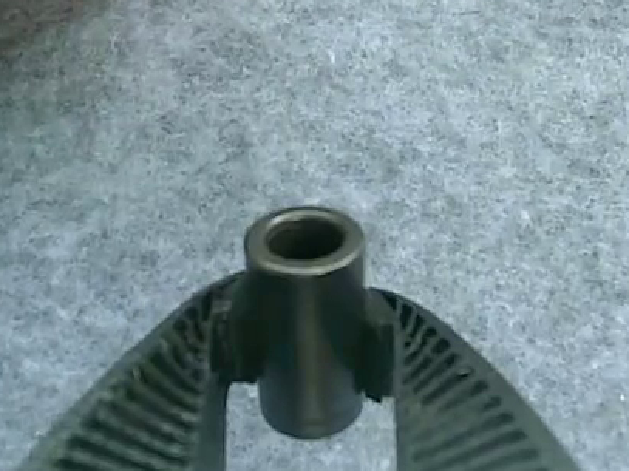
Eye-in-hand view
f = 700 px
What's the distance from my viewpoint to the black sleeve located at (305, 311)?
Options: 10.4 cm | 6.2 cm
10.4 cm
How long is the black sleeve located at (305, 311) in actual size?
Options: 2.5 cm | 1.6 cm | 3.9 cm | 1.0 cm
3.9 cm
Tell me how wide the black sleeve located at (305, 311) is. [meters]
0.022 m
